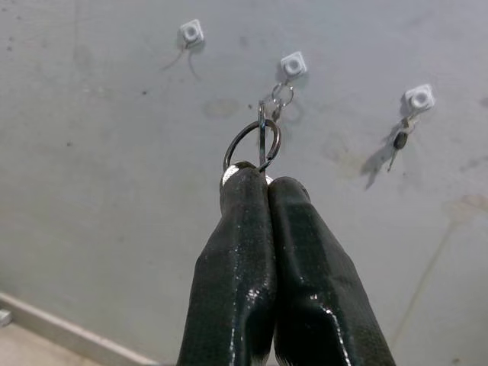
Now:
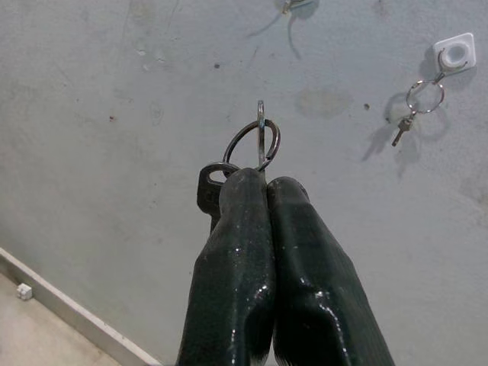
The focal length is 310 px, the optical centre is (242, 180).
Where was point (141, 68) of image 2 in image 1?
[88, 101]
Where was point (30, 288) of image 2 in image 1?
[8, 313]
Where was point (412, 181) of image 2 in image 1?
[290, 154]
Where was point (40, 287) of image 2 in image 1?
[18, 310]
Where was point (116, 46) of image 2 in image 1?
[66, 88]
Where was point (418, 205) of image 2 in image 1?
[298, 170]
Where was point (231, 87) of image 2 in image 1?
[157, 106]
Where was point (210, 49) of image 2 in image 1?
[137, 81]
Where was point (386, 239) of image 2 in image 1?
hidden
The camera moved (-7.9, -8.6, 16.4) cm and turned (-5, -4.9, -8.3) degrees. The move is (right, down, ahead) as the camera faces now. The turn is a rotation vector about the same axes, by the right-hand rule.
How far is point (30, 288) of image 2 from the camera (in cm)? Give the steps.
In image 1: (8, 313)
Lens distortion: small
Without the rotation = (8, 313) rotated by (5, 4.9, 8.3) degrees = (40, 246)
Shift in y = 246 - 288 = -42 px
Pixels from centre = 246 - 180 = 66 px
Depth = (focal length · move down - pixels from centre · move ahead) / shift = (310 · (-8.6) - 66 · 16.4) / (-42) = (-2666 - 1082.4) / (-42) = -3748.4 / (-42) = 89.2 cm
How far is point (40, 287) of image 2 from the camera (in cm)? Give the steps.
In image 1: (18, 310)
Lens distortion: small
Without the rotation = (18, 310) rotated by (5, 4.9, 8.3) degrees = (48, 244)
Shift in y = 244 - 287 = -43 px
Pixels from centre = 244 - 180 = 64 px
Depth = (focal length · move down - pixels from centre · move ahead) / shift = (310 · (-8.6) - 64 · 16.4) / (-43) = (-2666 - 1049.6) / (-43) = -3715.6 / (-43) = 86.4 cm
